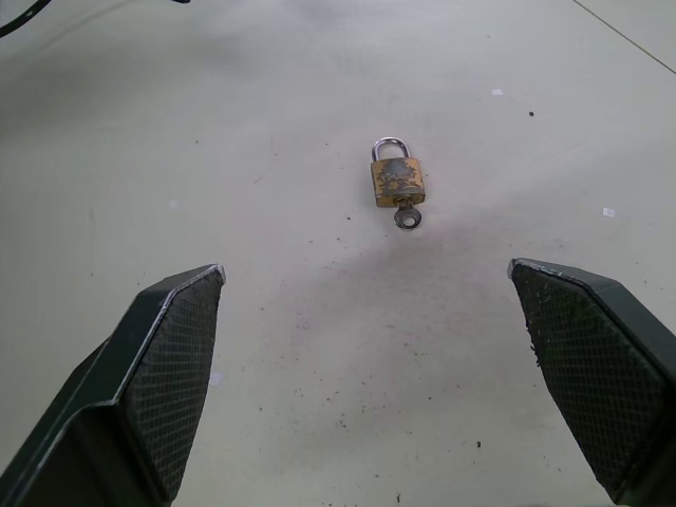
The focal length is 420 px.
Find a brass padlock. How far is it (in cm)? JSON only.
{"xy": [397, 176], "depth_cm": 20.0}
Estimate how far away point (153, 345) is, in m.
0.065
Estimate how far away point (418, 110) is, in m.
0.226
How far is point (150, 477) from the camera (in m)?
0.063
